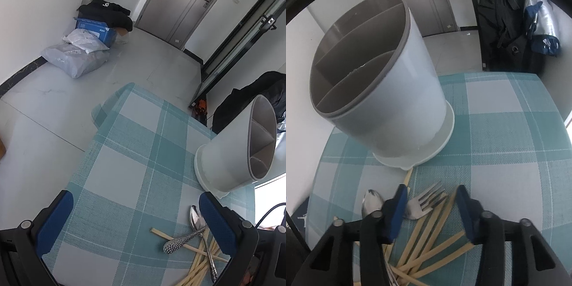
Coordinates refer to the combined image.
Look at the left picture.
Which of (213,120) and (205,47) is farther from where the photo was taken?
(205,47)

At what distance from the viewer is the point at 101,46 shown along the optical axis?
2.929ft

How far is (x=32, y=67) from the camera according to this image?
0.677m

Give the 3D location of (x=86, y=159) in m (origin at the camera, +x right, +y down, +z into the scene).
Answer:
(-0.075, 0.022, 0.190)

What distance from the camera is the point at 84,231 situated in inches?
5.60

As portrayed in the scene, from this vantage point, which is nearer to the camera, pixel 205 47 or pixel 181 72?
pixel 181 72

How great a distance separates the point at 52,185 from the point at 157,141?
47.9 cm

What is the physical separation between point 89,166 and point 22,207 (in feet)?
1.622

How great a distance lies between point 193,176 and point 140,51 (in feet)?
4.965

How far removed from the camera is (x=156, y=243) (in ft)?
0.560

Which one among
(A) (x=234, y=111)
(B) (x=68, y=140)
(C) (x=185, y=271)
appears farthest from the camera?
(B) (x=68, y=140)

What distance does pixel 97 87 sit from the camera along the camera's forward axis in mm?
847

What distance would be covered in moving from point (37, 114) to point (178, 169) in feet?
2.317

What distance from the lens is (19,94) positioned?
594 millimetres

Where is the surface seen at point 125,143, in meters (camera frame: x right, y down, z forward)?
(-0.028, 0.000, 0.230)

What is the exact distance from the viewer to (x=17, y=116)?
54.0 centimetres

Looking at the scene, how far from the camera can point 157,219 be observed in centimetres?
19.0
